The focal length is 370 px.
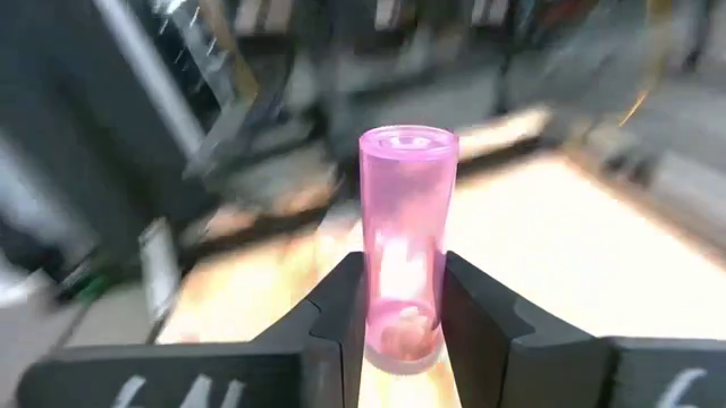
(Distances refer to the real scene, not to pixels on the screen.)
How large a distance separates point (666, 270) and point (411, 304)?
1.543ft

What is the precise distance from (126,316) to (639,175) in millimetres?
866

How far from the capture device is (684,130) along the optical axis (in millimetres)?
2189

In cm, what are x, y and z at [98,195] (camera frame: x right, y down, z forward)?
(-44.1, -1.3, 58.8)

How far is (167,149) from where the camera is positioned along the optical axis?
2.174 feet

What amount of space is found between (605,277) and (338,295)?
467mm

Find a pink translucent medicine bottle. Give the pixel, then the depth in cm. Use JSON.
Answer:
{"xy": [408, 244], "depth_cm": 9.0}

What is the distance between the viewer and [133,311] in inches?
24.77

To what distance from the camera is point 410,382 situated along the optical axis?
390 millimetres

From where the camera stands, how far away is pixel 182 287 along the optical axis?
0.654 meters

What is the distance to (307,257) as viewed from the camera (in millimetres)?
629

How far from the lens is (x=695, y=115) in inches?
91.02

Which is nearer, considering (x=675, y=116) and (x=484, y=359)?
(x=484, y=359)

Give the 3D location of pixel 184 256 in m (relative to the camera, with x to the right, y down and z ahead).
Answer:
(-0.346, 0.099, 0.678)

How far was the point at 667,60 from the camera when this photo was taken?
3.122 m

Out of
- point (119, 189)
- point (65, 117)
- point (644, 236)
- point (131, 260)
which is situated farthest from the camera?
point (131, 260)

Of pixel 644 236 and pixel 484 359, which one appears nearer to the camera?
pixel 484 359

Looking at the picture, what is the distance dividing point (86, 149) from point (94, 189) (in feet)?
0.230
